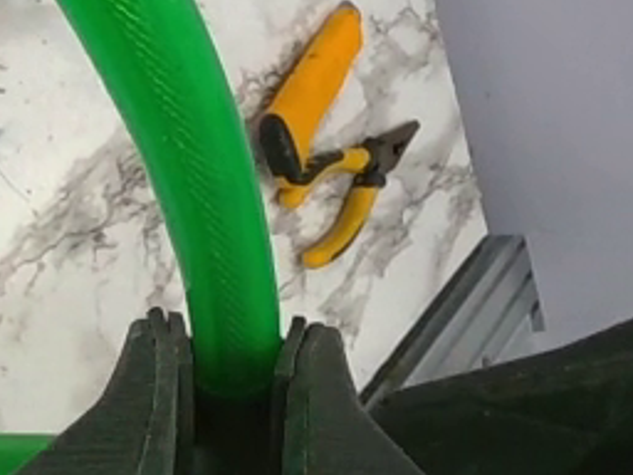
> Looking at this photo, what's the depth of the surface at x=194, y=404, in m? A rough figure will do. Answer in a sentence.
From where the picture was taken, the surface at x=194, y=404 is about 0.11 metres away.
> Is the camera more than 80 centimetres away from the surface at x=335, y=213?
no
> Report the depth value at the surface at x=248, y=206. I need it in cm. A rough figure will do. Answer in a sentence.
The surface at x=248, y=206 lies at roughly 11 centimetres from the camera.
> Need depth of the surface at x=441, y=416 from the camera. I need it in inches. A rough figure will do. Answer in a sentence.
The surface at x=441, y=416 is at a depth of 7 inches.
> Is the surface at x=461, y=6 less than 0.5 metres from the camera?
no
